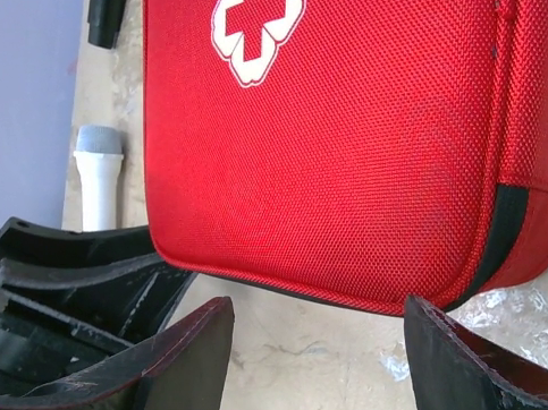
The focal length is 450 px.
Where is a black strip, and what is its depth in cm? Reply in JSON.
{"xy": [506, 229], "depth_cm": 14.6}
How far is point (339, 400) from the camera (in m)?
0.31
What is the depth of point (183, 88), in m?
0.24
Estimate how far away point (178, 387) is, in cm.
9.4
